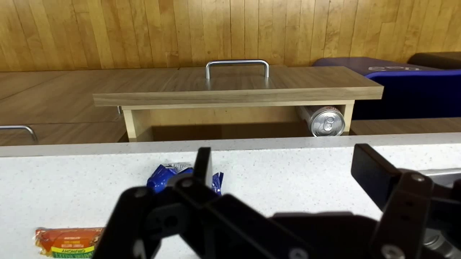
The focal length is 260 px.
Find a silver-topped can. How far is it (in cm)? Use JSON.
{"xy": [324, 118], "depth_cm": 41.7}
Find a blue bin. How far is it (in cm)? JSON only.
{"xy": [421, 94], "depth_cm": 75.6}
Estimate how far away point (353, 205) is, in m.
0.418
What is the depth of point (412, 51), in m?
1.140
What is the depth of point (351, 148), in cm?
38.0
